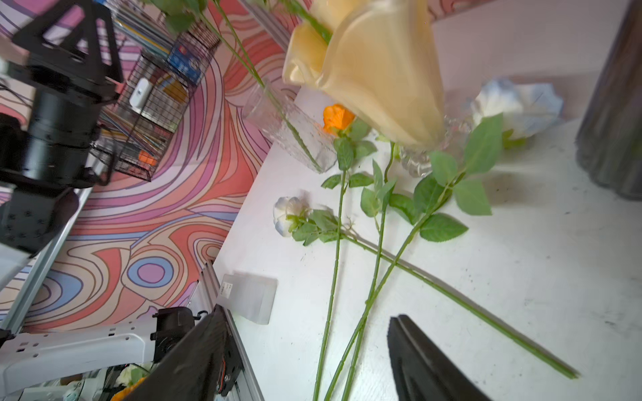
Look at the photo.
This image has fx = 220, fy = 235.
please estimate depth for pixel (475,280)
(in centimetres) Answer in a sentence.
Seen from the camera, pixel (475,280) lies at a depth of 23.7cm.
Range to pixel (321,279)? (in centimetres) Tell me briefly.
The camera is separated from pixel (321,279) by 38.9cm.
Depth to pixel (497,109), please. (in centimetres) Tell me briefly.
In this image, the depth of pixel (497,109) is roughly 22.6cm.
